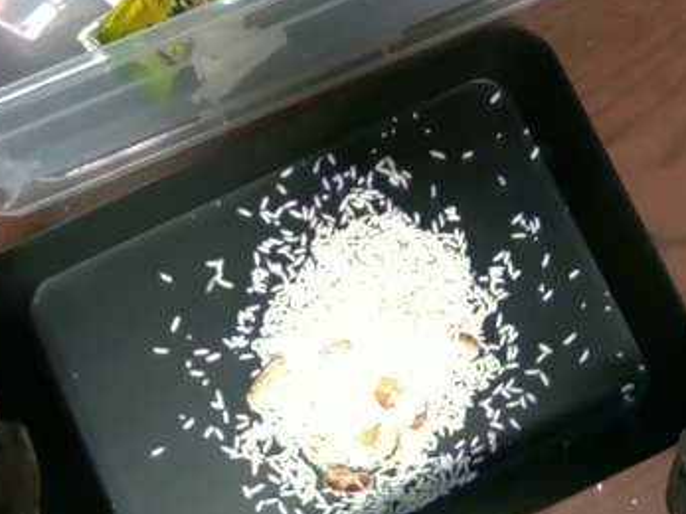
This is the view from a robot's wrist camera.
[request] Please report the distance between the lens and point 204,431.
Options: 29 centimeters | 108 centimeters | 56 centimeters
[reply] 29 centimeters
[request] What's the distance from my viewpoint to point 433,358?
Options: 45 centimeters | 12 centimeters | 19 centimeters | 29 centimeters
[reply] 29 centimeters
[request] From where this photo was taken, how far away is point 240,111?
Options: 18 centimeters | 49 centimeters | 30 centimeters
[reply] 30 centimeters
